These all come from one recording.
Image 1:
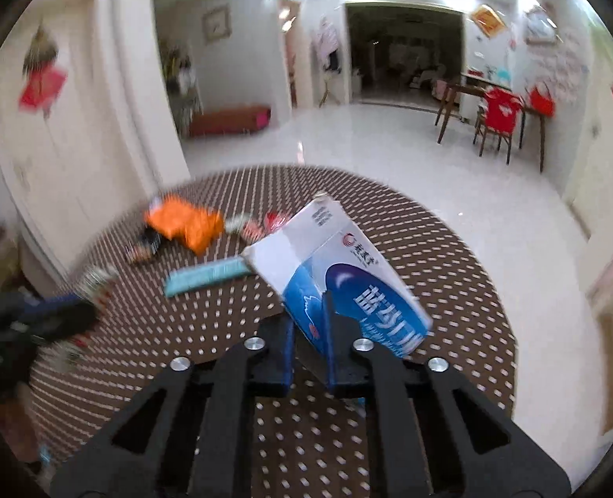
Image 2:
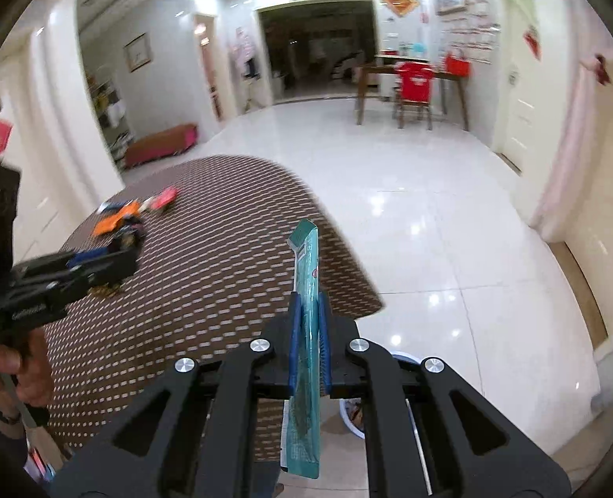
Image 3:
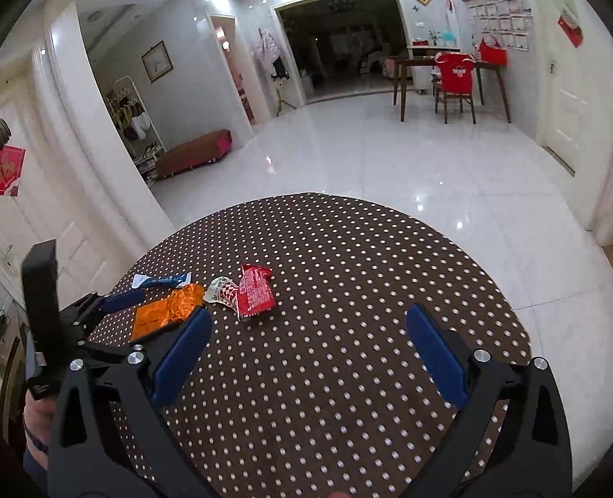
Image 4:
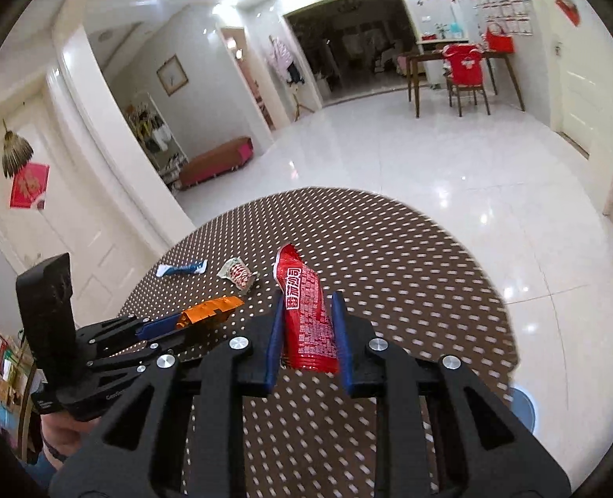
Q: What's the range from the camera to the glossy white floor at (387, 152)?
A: roughly 1.91 m
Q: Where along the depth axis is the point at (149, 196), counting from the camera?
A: roughly 1.55 m
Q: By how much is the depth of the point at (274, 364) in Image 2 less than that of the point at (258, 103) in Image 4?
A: 3.46 m
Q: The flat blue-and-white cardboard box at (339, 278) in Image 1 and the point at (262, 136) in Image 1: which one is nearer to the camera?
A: the flat blue-and-white cardboard box at (339, 278) in Image 1
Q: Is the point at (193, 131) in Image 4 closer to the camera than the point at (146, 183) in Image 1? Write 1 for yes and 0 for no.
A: 0
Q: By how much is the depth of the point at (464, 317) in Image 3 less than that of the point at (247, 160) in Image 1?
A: 2.09 m
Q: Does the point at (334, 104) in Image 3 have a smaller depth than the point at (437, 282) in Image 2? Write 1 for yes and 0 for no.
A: 0
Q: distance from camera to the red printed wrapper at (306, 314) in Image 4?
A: roughly 0.11 m
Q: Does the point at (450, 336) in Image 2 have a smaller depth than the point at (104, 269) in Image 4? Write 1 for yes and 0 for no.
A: 1
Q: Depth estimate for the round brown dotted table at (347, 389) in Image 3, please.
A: roughly 0.15 m
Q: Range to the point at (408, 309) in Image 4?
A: roughly 0.18 m
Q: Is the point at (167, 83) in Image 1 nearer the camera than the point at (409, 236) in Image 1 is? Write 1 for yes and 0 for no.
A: 0
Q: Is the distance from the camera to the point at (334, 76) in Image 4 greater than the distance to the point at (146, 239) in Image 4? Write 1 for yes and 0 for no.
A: 1
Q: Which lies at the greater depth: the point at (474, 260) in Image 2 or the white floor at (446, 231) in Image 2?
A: the white floor at (446, 231) in Image 2
